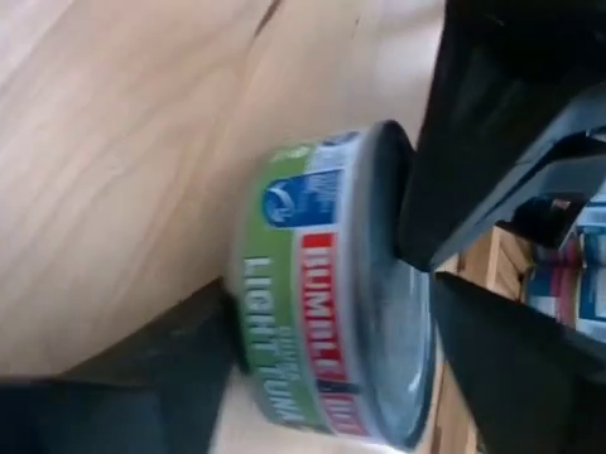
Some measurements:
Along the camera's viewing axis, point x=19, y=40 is 70 millimetres out.
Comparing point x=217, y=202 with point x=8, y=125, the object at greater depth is point x=217, y=202.
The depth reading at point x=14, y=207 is 70 millimetres.
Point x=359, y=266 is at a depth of 85 millimetres.
